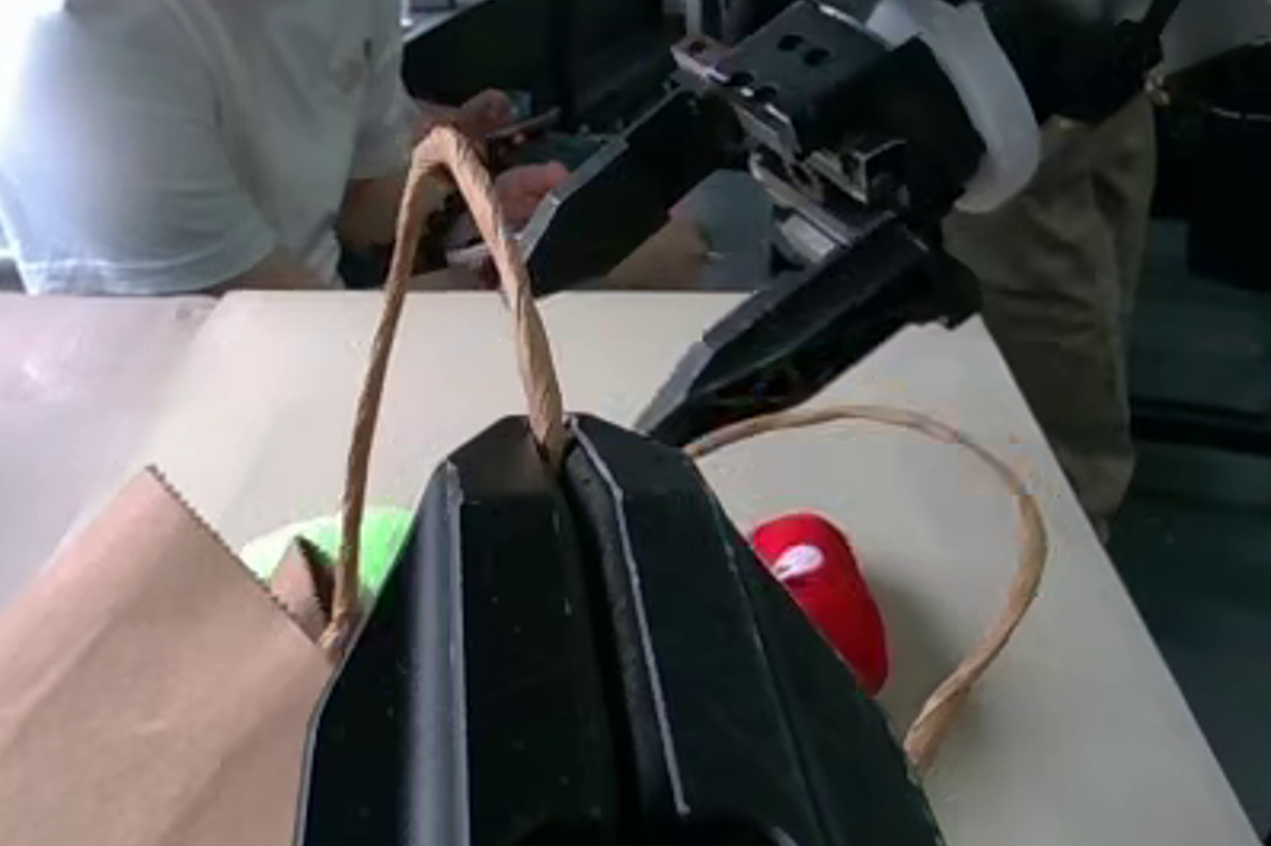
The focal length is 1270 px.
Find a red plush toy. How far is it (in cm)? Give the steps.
Pixel: (806, 550)
Edge pixels: (780, 521), (890, 658)
Apparent span = √((890 - 780)² + (658 - 521)²) = 176 px
Actual span ≈ 5.7 cm
Distance = focal length · actual span / apparent span = 1270 · 5.7 / 176 = 41.1 cm
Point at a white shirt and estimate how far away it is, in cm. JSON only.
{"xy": [161, 87], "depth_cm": 76.2}
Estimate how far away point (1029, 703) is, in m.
0.371
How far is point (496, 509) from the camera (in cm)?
7.7
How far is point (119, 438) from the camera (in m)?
0.568
